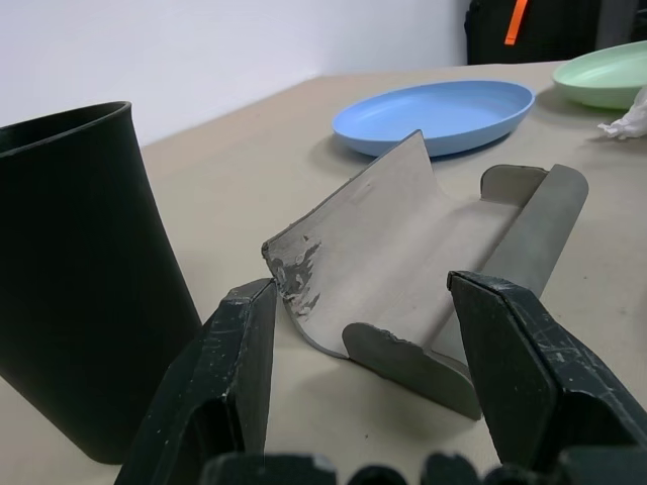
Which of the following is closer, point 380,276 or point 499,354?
point 499,354

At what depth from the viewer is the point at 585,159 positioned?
0.978 feet

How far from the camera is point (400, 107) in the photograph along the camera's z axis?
19.83 inches

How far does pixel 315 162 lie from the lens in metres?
0.416

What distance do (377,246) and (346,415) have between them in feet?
0.338

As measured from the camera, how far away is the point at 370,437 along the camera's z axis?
0.147 metres

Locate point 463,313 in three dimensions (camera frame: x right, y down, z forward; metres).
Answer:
(0.035, 0.017, 0.099)

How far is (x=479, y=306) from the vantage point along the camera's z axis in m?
0.087

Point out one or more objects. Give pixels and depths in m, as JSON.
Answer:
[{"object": "cup", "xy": [82, 272], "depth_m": 0.121}]

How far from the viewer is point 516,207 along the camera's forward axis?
9.91 inches

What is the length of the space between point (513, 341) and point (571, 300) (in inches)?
5.72

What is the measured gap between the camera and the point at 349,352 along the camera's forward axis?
0.583 ft

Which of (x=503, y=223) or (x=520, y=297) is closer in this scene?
(x=520, y=297)

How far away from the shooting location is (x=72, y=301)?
0.401ft

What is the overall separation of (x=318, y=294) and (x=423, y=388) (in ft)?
0.235

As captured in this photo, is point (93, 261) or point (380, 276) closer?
point (93, 261)

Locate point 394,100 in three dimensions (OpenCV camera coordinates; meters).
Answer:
(0.090, -0.185, 0.510)

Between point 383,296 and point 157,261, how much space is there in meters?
0.115
